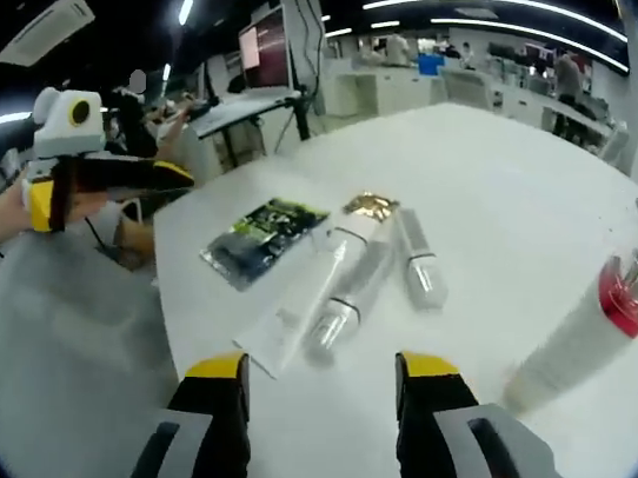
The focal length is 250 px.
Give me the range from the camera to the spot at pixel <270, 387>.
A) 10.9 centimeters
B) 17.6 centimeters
B
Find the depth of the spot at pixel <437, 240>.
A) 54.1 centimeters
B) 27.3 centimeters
B
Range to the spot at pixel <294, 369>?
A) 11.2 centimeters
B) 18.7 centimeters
B
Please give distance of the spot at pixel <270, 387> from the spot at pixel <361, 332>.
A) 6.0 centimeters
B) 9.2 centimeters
B
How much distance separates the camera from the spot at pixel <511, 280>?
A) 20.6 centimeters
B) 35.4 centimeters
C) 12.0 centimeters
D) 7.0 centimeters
A
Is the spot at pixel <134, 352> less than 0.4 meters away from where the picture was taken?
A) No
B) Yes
B
